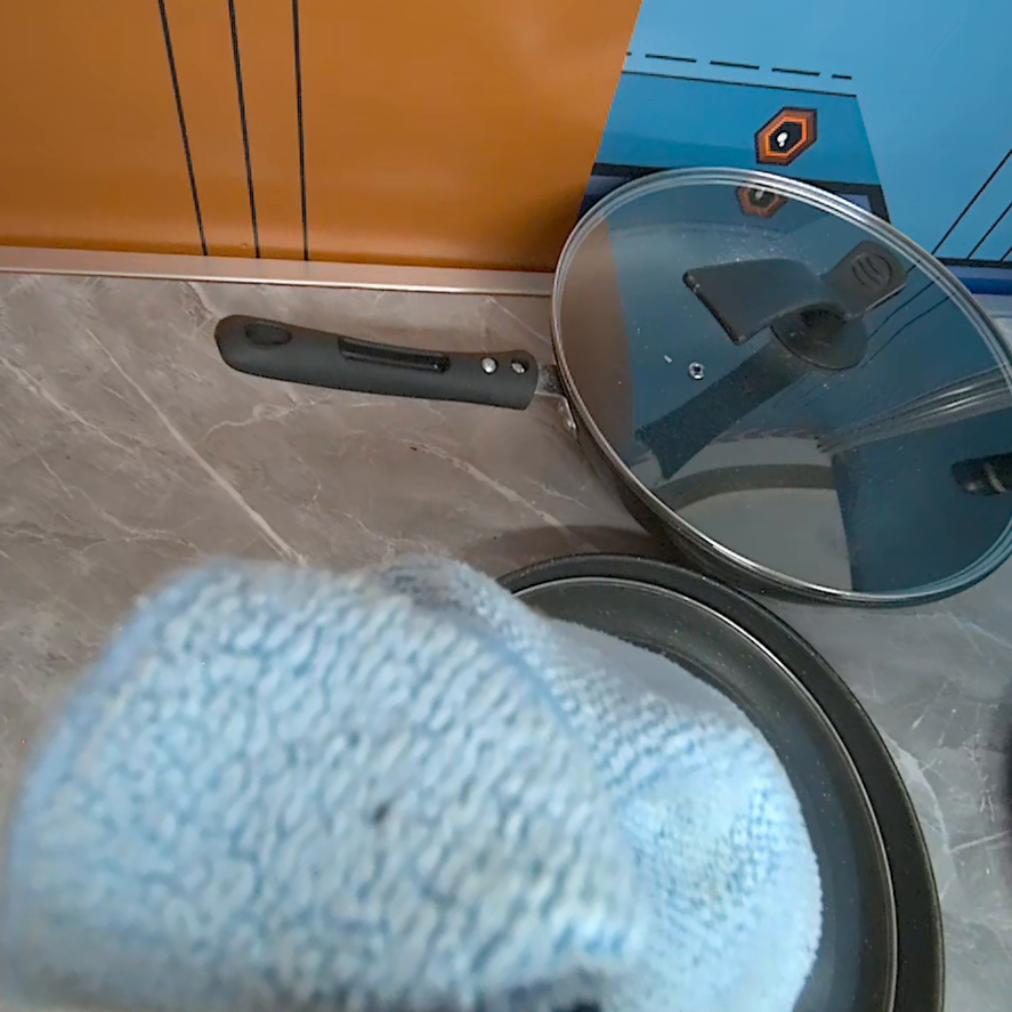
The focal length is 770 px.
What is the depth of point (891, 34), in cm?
49.3
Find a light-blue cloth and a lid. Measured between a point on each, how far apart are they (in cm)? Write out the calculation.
Light-blue cloth: at (373, 798), depth ≈ 7.2 cm
Lid: at (707, 365), depth ≈ 48.4 cm
Gap in the image plane ≈ 17.2 cm
Depth gap = 48.4 − 7.2 = 41.2 cm
Straight-line distance = √(gap in the image plane² + depth gap²) = √(17.2² + 41.2²) = 44.6 cm
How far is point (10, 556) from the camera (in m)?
0.413
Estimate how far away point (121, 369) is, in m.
0.483
